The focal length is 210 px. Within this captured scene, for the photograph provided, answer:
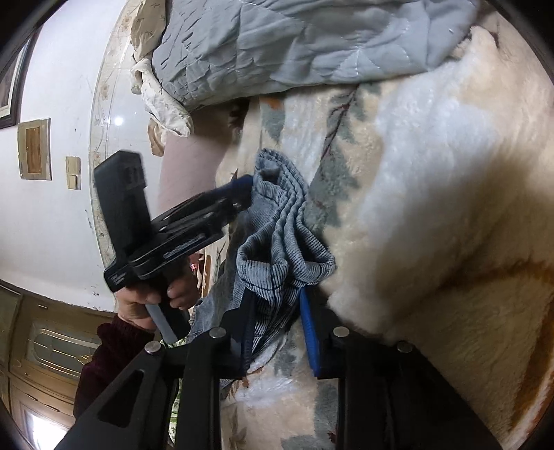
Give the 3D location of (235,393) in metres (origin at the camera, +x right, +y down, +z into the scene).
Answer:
(-0.046, 0.177, 0.193)

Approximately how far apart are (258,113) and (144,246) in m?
0.27

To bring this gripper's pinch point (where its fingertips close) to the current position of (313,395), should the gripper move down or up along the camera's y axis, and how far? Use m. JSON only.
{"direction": "down", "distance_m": 0.064}

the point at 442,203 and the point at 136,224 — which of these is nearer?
the point at 442,203

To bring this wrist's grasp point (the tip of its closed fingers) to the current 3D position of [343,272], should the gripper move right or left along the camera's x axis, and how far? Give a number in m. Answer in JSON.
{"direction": "right", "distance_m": 0.034}

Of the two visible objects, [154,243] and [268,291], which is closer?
[268,291]

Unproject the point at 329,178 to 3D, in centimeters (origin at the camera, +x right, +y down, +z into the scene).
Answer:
(3.0, -3.3, 11.4)

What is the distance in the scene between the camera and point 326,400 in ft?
0.32

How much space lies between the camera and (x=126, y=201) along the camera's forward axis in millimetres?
134

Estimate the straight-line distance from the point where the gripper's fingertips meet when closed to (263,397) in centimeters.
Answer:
11.0

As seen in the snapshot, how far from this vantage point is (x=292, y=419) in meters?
0.12

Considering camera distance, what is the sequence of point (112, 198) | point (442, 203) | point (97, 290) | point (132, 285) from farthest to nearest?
point (97, 290)
point (132, 285)
point (112, 198)
point (442, 203)

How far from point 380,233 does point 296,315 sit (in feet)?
0.26

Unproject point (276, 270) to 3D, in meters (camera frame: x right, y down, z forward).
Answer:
(0.000, 0.017, 0.109)

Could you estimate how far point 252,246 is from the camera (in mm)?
125

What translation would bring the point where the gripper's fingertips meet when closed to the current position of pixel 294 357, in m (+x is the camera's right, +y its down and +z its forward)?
(0.011, 0.047, 0.003)

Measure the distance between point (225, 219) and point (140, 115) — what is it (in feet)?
2.56

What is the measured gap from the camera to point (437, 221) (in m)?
0.06

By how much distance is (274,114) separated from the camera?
0.22 metres

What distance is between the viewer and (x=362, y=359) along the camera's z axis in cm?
5.9

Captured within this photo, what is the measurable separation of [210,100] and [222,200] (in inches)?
9.18

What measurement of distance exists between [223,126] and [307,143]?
37.2cm

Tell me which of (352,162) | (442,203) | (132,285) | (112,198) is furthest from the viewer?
(132,285)

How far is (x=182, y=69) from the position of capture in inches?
7.63

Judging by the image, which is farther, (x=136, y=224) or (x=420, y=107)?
(x=136, y=224)

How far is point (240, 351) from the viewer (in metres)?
0.07

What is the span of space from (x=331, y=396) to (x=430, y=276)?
88mm
